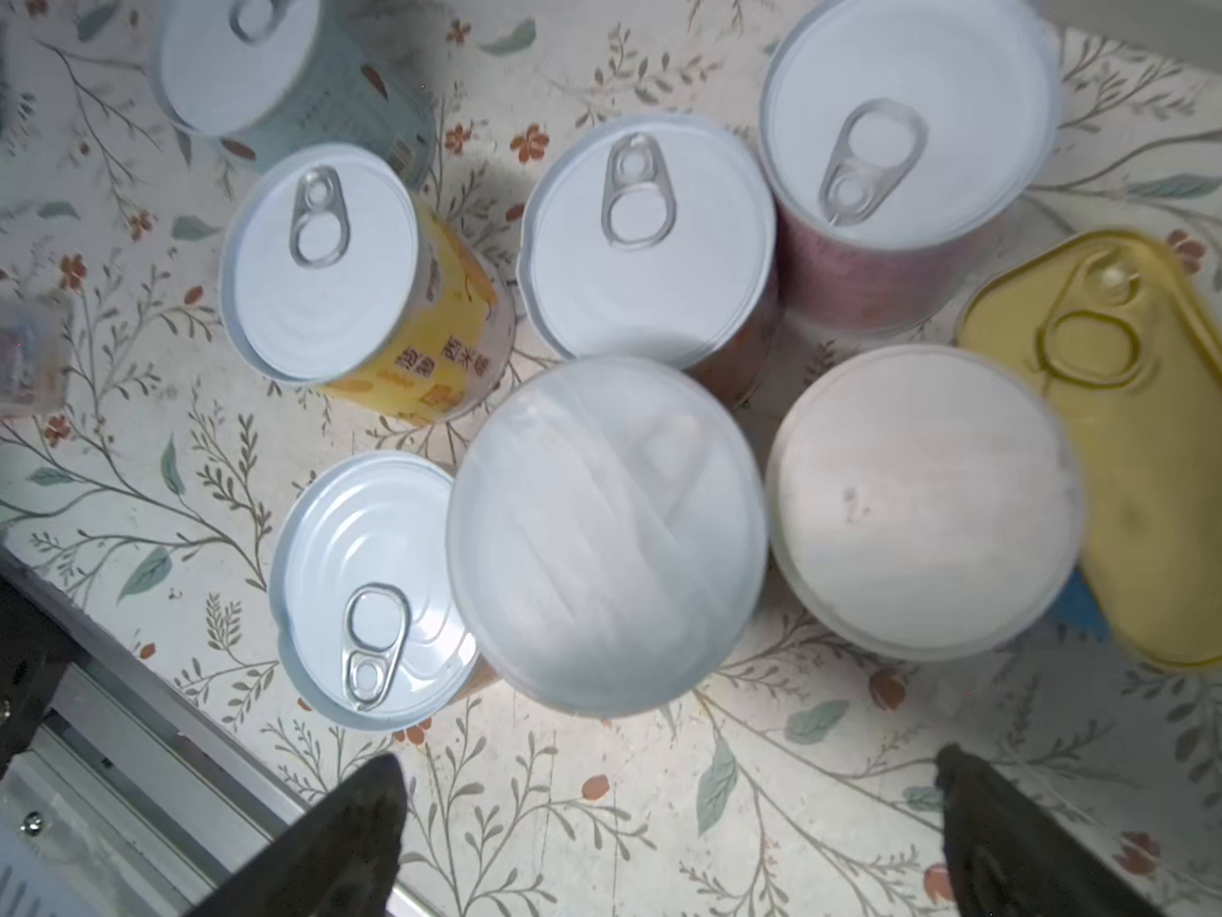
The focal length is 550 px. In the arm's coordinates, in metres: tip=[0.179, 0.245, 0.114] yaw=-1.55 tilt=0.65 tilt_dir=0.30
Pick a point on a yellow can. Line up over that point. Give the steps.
Yellow can: pixel (322, 262)
Spot straight below the gripper: (730, 673)
Error right in the picture ≈ -0.122 m
Error up in the picture ≈ 0.126 m
Picture right, in the arm's axes = (cos(yaw), sin(yaw)) = (cos(-1.55), sin(-1.55)) = (0.021, -1.000)
Picture up, in the arm's axes = (-sin(yaw), cos(yaw)) = (1.000, 0.021)
Move = error right · picture right + error up · picture up = -0.122 · (0.021, -1.000) + 0.126 · (1.000, 0.021) = (0.123, 0.125) m
New position = tip + move = (0.179, 0.245) + (0.123, 0.125) = (0.302, 0.370) m
Length of the move = √(0.123² + 0.125²) = 0.175 m
Lined up before the move (within 0.02 m)? 0.175 ≥ 0.02, so no
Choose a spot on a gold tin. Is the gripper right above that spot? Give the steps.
Gold tin: pixel (1166, 455)
Spot straight below the gripper: (730, 673)
Error right in the picture ≈ 0.112 m
Error up in the picture ≈ 0.060 m
Picture right, in the arm's axes = (cos(yaw), sin(yaw)) = (cos(-1.55), sin(-1.55)) = (0.021, -1.000)
Picture up, in the arm's axes = (-sin(yaw), cos(yaw)) = (1.000, 0.021)
Move = error right · picture right + error up · picture up = 0.112 · (0.021, -1.000) + 0.060 · (1.000, 0.021) = (0.062, -0.111) m
New position = tip + move = (0.179, 0.245) + (0.062, -0.111) = (0.241, 0.134) m
Length of the move = √(0.062² + (-0.111)²) = 0.127 m
Lined up (within 0.02 m)? 0.127 ≥ 0.02, so no
